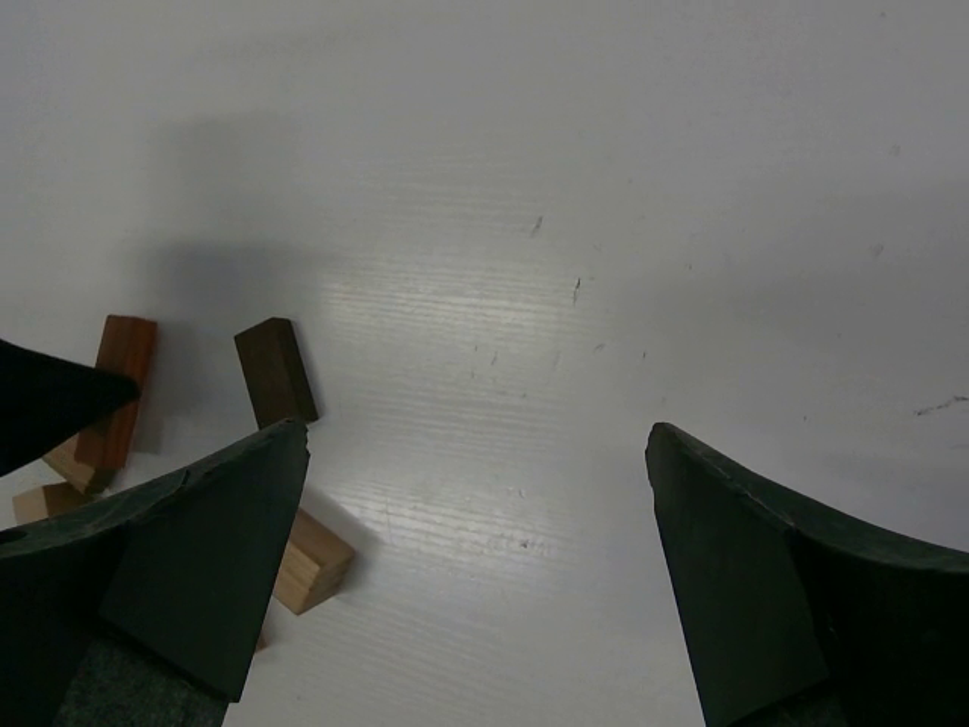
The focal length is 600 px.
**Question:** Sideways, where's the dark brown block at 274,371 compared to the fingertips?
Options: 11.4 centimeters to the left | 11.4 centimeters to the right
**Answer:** 11.4 centimeters to the left

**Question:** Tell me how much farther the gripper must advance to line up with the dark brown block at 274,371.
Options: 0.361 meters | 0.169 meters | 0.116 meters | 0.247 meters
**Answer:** 0.116 meters

